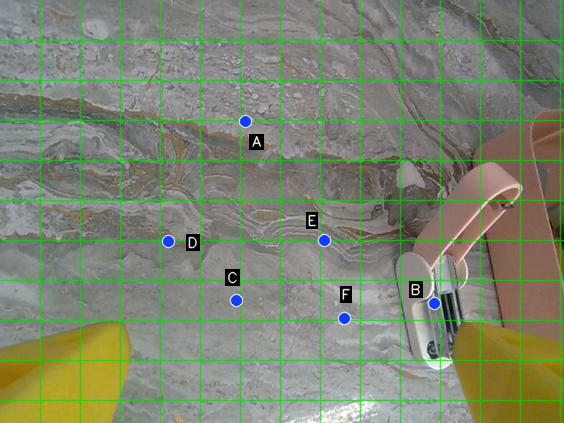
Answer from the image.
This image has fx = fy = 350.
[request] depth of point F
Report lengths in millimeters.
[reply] The depth is 178 mm.
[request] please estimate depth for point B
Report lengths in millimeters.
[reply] That's 178 mm.
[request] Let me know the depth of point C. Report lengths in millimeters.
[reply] That's 159 mm.
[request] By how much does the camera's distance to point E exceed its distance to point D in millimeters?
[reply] That's about 29 mm.
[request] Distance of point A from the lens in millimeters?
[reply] 175 mm, roughly.
